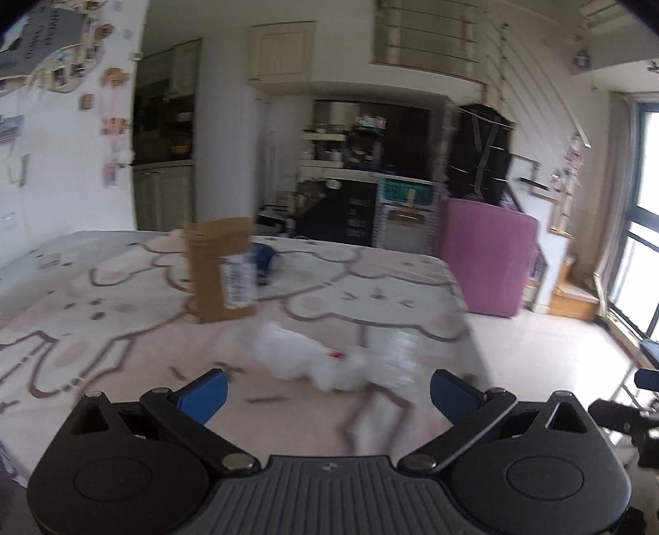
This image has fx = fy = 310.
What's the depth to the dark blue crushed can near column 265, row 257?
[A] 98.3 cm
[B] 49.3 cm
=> B
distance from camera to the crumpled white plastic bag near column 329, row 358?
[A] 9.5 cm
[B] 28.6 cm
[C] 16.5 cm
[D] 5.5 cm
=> B
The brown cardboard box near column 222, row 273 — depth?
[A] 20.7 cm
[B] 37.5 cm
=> B
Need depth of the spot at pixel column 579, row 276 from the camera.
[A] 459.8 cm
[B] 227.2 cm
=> B
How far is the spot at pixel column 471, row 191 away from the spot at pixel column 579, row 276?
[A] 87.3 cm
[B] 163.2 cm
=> B
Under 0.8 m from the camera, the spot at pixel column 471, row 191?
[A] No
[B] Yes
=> A
